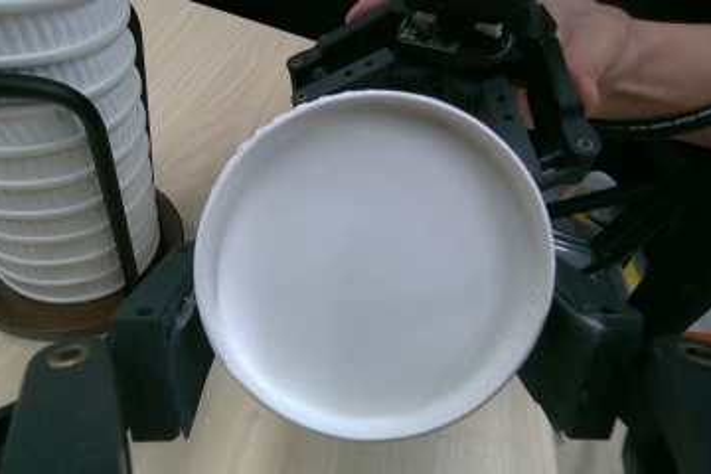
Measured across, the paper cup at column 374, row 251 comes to 0.060 m.
